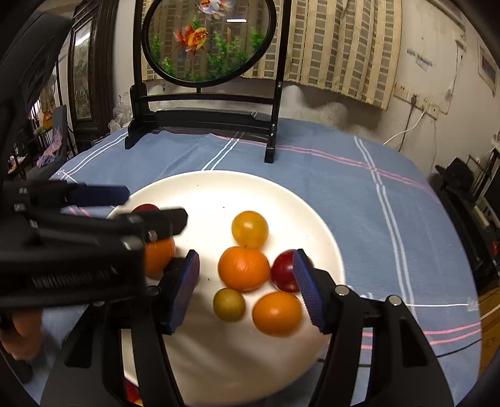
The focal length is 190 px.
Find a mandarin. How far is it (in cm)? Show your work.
Location: (243, 269)
Endpoints: (217, 265), (269, 274)
Size in pixels = sqrt((269 - 217)^2 + (274 - 265)^2) = 53 px
True size ≈ 4.3 cm
Distance = focal length * true size / size in pixels = 190 * 4.3 / 53 = 15.4 cm
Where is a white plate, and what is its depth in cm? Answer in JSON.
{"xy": [222, 363], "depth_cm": 11.4}
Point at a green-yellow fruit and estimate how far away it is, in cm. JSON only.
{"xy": [230, 307], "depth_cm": 13.2}
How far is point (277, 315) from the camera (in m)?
0.120
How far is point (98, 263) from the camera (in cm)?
4.5
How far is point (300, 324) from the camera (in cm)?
12.2
